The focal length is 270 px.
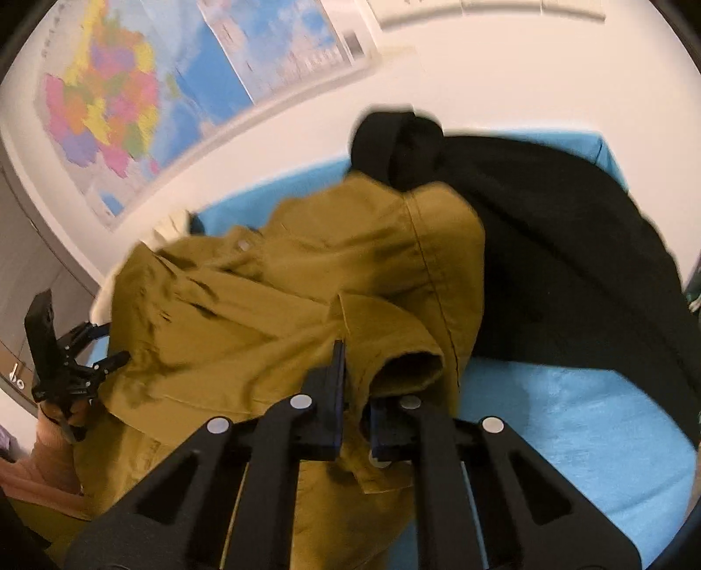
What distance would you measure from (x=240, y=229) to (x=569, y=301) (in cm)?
34.8

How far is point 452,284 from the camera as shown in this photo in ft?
0.40

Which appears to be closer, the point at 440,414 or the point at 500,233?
the point at 440,414

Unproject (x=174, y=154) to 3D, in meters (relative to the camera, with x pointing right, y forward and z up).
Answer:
(-0.292, 0.337, 0.220)

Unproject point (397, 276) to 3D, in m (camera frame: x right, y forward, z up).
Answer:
(0.024, 0.129, 0.005)

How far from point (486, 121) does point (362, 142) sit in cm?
13.4

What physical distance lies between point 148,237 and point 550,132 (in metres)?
0.62

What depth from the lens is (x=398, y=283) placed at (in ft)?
0.42

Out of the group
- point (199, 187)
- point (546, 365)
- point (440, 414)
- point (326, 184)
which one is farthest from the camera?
point (199, 187)

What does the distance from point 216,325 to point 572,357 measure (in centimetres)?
24.9

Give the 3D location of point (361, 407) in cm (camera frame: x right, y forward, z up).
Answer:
(0.4, 8.1, -4.0)

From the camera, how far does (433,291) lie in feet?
0.40

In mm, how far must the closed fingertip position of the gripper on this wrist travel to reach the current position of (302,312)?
48

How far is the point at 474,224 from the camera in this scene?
127 mm

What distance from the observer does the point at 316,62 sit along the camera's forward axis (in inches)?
7.95

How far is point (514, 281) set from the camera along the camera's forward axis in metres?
0.14

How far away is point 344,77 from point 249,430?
0.968 feet

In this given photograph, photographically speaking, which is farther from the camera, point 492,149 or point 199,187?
point 199,187

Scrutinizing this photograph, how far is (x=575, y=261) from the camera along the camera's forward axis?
0.11 meters

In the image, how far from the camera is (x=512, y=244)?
0.14m

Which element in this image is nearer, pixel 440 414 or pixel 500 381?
pixel 440 414

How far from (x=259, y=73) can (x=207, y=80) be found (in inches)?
3.20

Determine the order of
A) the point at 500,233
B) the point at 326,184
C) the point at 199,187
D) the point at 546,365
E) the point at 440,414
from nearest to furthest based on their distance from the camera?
the point at 440,414, the point at 546,365, the point at 500,233, the point at 326,184, the point at 199,187

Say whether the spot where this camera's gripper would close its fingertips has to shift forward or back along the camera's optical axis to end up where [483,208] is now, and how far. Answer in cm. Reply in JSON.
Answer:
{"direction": "forward", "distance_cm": 3.3}

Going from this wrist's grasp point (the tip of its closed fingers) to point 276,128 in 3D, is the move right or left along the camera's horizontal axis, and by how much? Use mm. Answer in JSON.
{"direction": "left", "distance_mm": 90}

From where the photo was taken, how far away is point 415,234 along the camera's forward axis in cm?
13.0

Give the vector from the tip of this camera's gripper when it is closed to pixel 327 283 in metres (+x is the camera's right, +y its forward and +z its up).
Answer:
(-0.013, 0.021, 0.038)
